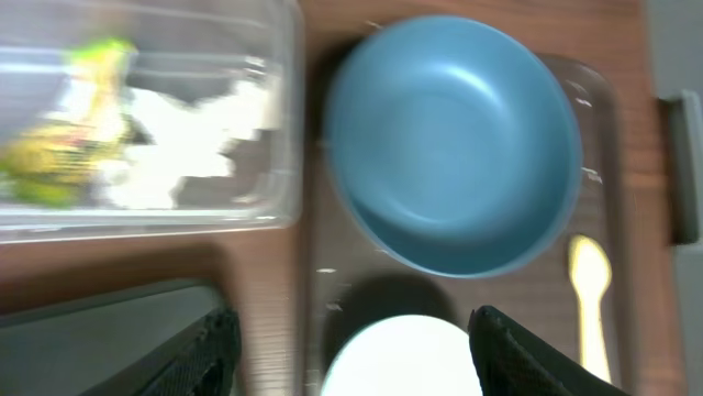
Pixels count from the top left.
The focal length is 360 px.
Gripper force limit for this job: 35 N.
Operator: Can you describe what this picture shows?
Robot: A robot's gripper is above a brown table with a blue bowl, a white round dish and a yellow spoon on a dark tray, next to a clear bin holding crumpled wrappers and white scraps.
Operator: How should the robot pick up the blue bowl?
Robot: Grip it gently by the rim.
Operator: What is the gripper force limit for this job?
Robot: 35 N
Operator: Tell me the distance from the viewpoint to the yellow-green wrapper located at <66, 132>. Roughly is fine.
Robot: 231mm
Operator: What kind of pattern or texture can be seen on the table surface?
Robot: The table has a brown, wood-like surface.
